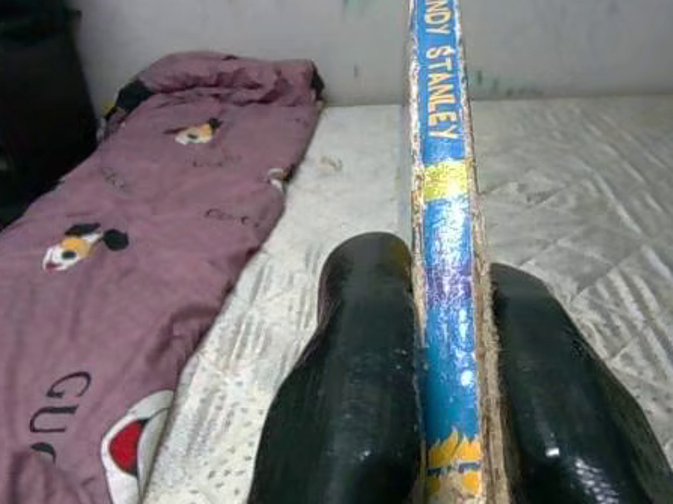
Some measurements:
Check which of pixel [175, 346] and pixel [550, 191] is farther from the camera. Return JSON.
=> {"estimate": "pixel [550, 191]"}
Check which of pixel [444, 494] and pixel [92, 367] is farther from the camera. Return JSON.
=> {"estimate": "pixel [92, 367]"}
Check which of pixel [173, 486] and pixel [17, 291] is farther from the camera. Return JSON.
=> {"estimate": "pixel [17, 291]"}
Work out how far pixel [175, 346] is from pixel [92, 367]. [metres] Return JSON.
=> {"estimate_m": 0.088}
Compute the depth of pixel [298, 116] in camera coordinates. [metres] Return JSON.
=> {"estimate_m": 1.390}
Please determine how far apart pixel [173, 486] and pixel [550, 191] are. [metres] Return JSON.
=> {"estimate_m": 0.751}
